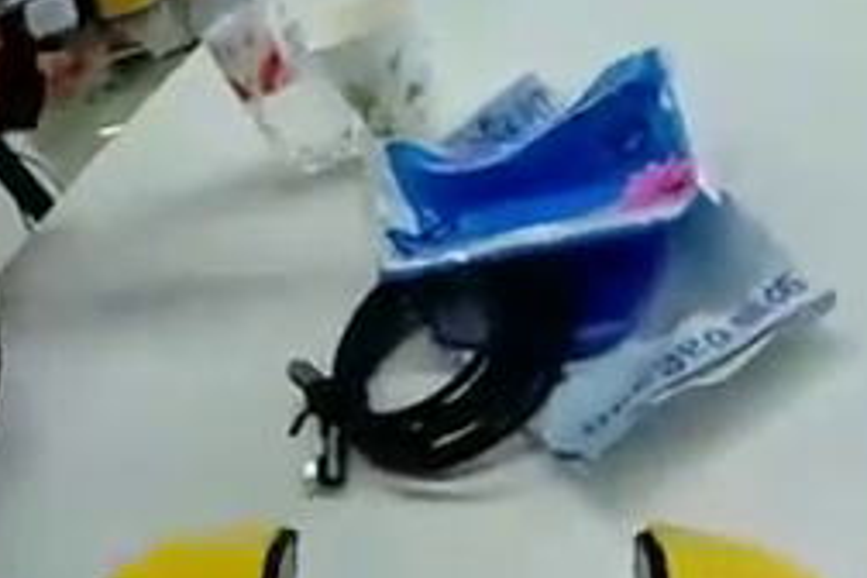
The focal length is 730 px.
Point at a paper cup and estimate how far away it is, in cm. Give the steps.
Position in the image: (373, 60)
Opposite edges: (335, 81), (426, 58)
Apparent size = √((426 - 335)² + (81 - 58)²) = 94 px
True size ≈ 5.3 cm
Depth = focal length × true size / apparent size = 730 × 5.3 / 94 = 41.2 cm
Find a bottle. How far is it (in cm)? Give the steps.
Position in the image: (259, 49)
Opposite edges: (222, 68), (294, 21)
Apparent size = √((294 - 222)² + (68 - 21)²) = 86 px
True size ≈ 5.2 cm
Depth = focal length × true size / apparent size = 730 × 5.2 / 86 = 44.1 cm
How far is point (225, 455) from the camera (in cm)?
29.8
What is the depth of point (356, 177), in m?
0.439
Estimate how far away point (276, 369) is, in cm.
33.0
